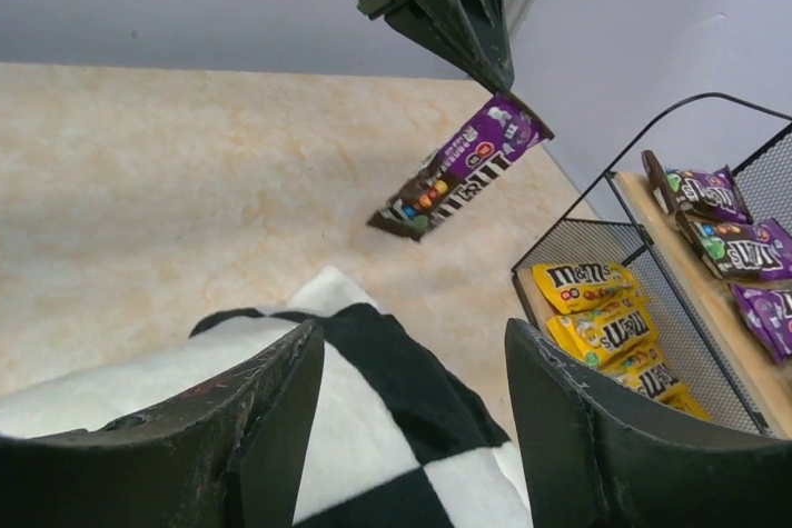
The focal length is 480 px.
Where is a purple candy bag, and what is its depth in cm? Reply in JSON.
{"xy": [504, 130], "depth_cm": 30.4}
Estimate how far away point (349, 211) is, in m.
0.493
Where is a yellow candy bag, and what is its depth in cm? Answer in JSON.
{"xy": [578, 286], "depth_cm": 51.1}
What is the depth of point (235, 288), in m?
0.394
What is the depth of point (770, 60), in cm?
50.6
